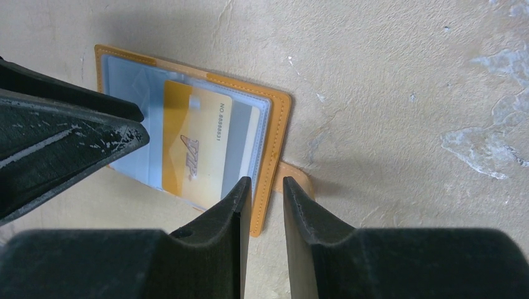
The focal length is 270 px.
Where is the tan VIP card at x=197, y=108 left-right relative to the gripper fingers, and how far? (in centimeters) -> left: 4.7 centimeters
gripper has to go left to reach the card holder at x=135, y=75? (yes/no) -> yes
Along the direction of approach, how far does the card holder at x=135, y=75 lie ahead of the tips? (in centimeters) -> 8.3 centimeters
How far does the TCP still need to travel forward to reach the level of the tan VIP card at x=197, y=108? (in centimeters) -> 5.6 centimeters
